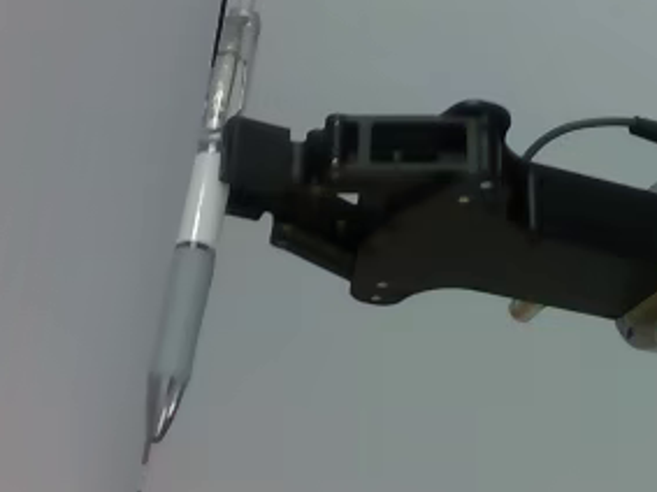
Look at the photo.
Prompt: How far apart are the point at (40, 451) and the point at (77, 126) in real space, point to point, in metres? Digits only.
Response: 0.180

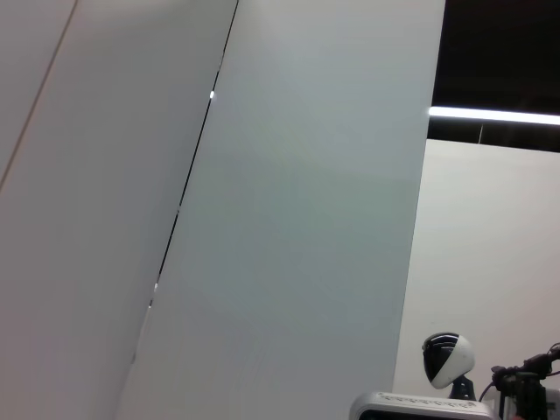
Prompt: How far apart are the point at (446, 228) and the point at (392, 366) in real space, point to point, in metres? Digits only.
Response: 2.345

